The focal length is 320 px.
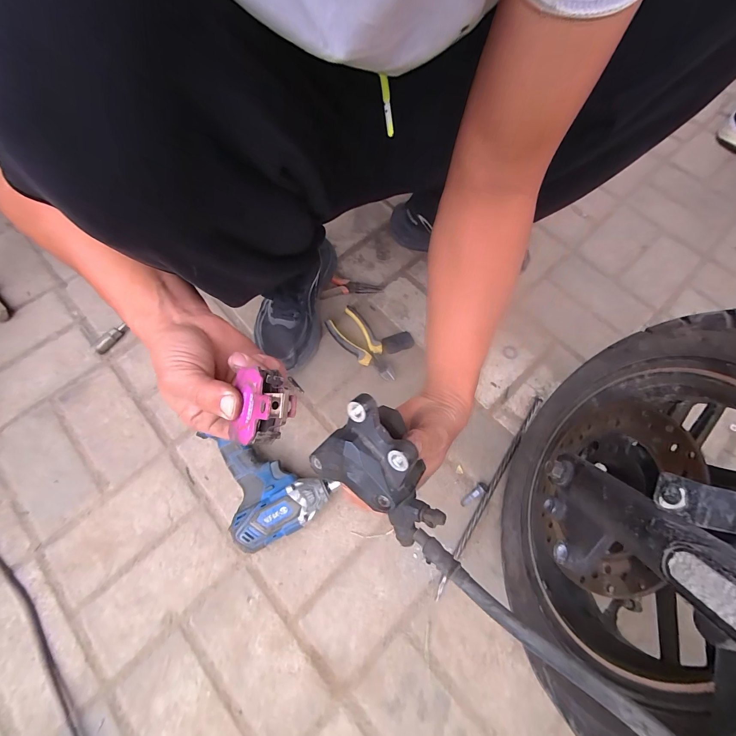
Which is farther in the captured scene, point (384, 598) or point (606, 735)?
point (384, 598)

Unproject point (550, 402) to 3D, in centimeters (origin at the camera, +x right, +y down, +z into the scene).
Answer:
(25.0, 4.8, 43.4)

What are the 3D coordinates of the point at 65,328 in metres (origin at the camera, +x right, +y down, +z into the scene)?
(-0.521, -0.068, 0.549)

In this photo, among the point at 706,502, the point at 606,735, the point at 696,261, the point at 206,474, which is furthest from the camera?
the point at 696,261

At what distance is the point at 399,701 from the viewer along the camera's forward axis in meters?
0.385

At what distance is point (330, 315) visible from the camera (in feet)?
1.904

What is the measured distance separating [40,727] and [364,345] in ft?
2.028

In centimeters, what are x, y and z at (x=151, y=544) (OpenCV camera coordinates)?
(-29.7, 24.2, 43.6)

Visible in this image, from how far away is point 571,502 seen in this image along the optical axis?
27.6cm

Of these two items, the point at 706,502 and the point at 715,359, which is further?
the point at 715,359

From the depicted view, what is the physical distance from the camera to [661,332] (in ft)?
1.034

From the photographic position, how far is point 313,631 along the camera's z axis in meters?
0.407

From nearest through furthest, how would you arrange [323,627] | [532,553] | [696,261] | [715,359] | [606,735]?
[606,735], [715,359], [532,553], [323,627], [696,261]

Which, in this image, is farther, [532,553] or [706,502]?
[532,553]

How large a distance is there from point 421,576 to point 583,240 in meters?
0.703

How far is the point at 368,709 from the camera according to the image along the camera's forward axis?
0.382m

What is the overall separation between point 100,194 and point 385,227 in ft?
1.813

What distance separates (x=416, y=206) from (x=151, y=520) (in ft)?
2.148

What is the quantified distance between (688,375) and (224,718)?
0.612 meters

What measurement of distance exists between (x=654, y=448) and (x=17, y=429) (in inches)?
31.58

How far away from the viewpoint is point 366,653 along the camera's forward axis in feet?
1.320

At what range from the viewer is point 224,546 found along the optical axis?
1.439 ft

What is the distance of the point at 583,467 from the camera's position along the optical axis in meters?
0.274
